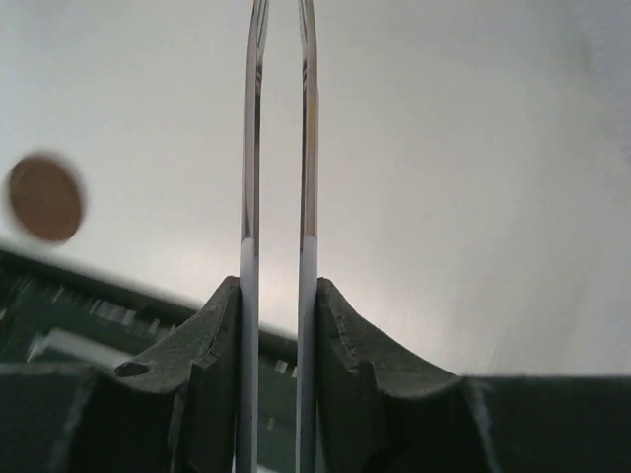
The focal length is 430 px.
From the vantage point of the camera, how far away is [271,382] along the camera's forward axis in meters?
0.401

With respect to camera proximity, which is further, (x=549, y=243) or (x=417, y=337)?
(x=417, y=337)

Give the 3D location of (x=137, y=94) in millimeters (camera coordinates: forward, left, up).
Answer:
(378, 164, 131)

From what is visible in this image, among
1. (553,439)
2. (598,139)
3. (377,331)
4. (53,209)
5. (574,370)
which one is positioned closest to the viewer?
(553,439)

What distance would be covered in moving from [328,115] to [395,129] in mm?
56

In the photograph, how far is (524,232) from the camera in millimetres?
352

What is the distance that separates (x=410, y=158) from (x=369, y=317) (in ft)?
0.470

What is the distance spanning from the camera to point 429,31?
1.096 feet

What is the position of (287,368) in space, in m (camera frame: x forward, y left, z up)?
(0.401, 0.027, -0.124)

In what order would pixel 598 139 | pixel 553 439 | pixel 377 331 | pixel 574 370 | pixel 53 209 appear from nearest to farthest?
pixel 553 439
pixel 377 331
pixel 598 139
pixel 574 370
pixel 53 209

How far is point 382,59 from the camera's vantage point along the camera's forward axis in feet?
1.124

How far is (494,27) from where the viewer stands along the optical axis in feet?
1.072

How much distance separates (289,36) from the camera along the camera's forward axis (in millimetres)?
350

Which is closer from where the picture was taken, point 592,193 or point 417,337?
point 592,193

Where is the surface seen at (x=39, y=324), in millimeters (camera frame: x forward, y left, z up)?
(434, 297, -95)

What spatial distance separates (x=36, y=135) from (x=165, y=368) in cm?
43.4

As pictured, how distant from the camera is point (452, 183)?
0.353 meters

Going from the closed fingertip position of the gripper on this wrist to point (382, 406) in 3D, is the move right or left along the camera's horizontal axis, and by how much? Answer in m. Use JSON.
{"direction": "right", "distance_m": 0.020}

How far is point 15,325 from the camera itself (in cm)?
43.8

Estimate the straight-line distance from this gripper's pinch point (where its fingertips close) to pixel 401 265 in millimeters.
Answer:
239

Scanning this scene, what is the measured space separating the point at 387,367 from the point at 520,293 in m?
0.325

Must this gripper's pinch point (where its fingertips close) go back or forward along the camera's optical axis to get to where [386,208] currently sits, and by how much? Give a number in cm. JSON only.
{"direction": "forward", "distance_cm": 21.5}

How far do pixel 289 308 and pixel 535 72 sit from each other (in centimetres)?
27.6

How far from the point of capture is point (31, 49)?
0.386m

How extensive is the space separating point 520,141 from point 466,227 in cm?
7.7

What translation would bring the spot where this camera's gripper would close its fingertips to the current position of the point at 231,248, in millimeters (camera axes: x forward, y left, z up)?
(244, 67, 5)
